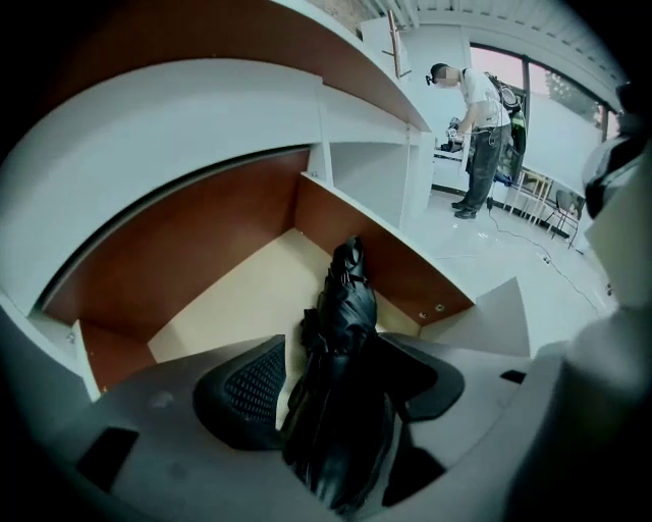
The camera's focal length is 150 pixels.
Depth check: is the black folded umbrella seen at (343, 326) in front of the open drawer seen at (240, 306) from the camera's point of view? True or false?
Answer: True.
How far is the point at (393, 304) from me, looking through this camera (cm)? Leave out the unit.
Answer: 19.9
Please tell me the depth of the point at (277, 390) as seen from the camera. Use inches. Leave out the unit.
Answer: 3.2
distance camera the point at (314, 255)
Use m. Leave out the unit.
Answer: 0.216
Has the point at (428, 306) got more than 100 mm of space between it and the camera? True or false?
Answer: True.
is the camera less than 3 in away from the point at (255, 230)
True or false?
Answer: False.
